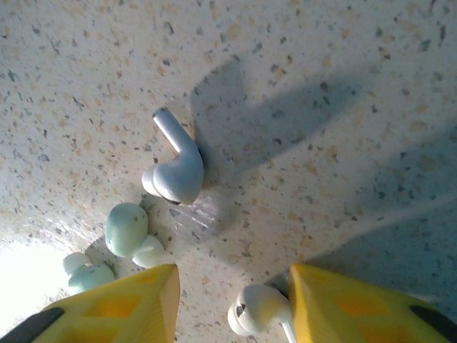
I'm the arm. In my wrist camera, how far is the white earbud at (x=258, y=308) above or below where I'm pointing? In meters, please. 0.006 meters down
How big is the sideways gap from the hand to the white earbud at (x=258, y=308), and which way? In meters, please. 0.008 meters to the right
